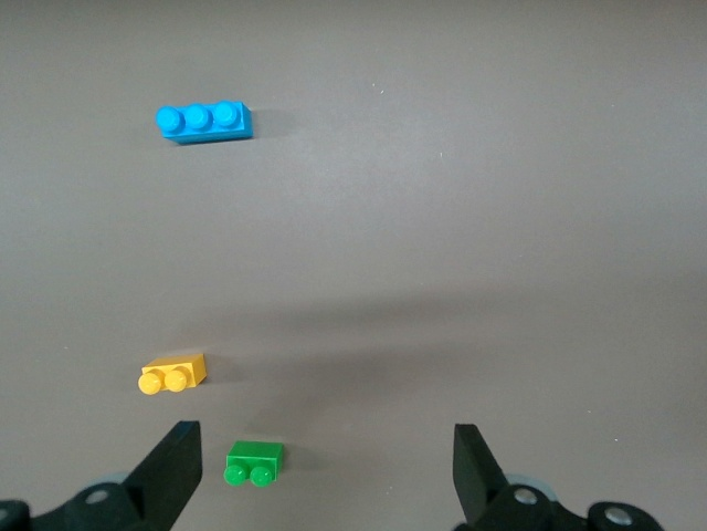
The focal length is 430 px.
Question: Measured side to side, is the green brick located at x=251, y=459 larger than 0.03 metres? (Y/N)
Answer: Y

Question: How much is the distance from the green brick located at x=251, y=459 to the block located at x=224, y=121, in meters?
Answer: Roughly 0.399 metres.

